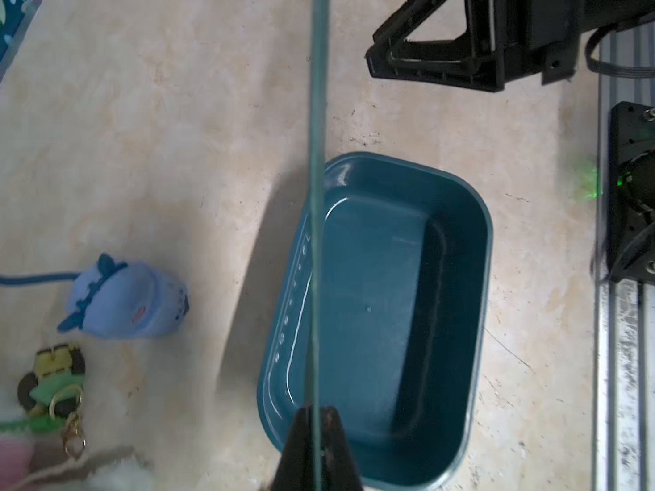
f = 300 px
Say how far the small light-blue toy at (124, 299) is from the spot at (379, 252).
A: 46 centimetres
B: 23 centimetres
B: 23 centimetres
How much further from the camera does the box at (393, 308) appear to be than the small light-blue toy at (124, 299)?
A: 5 centimetres
B: 9 centimetres
B: 9 centimetres
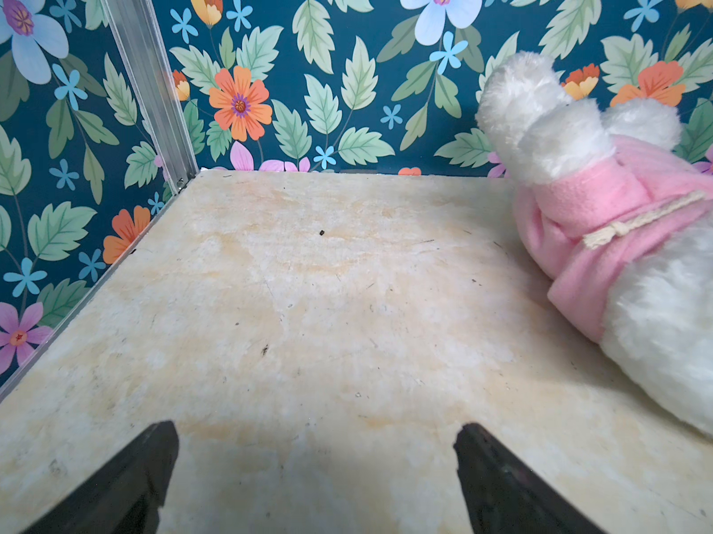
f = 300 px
Say how far the white plush bunny at (628, 240) is from the spot at (347, 66).
A: 31 centimetres
B: 54 centimetres
A: 31 centimetres
How much further from the camera does the spot at (224, 60) appear to be than the spot at (573, 404)?
A: 24 centimetres
B: 15 centimetres
B: 15 centimetres
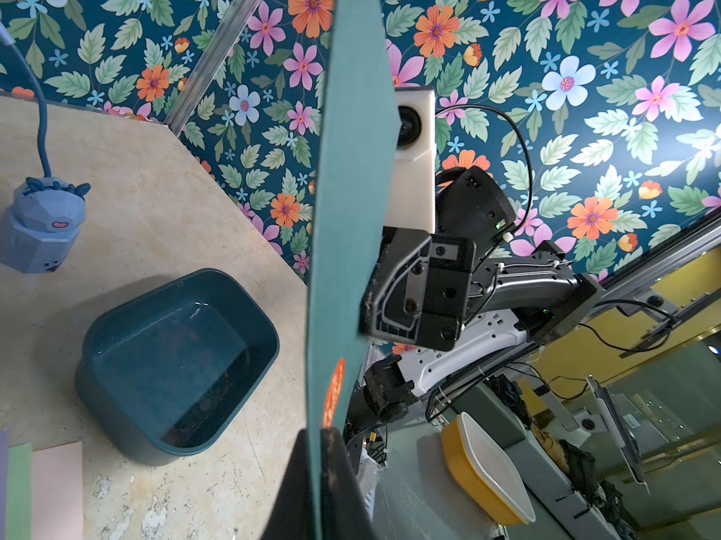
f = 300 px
Say how far the spot at (464, 493) is from the box at (125, 308).
A: 84 centimetres
B: 44 centimetres
A: 84 centimetres
How much further from the camera does the spot at (236, 226) appear to be than the box at (125, 308)?
A: 21 centimetres
B: 42 centimetres
C: 85 centimetres
B: 42 centimetres
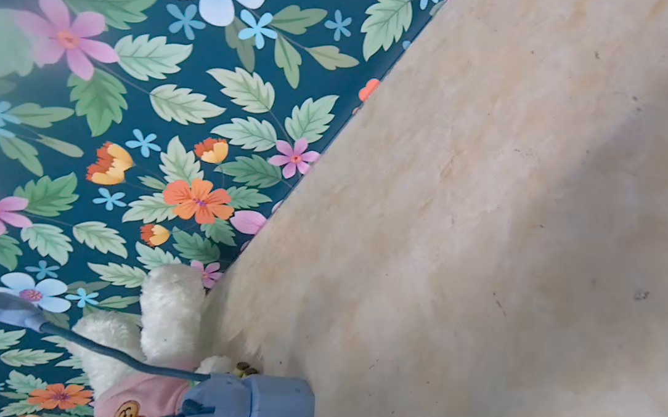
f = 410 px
Say how far the spot at (660, 5) is from the spot at (33, 280).
A: 43 centimetres
B: 76 centimetres
C: 133 centimetres
B: 76 centimetres
How much further from the camera does the spot at (387, 145) appear to be than the spot at (660, 5)?
A: 9 centimetres
B: 29 centimetres
C: 13 centimetres
D: 20 centimetres
D: 20 centimetres
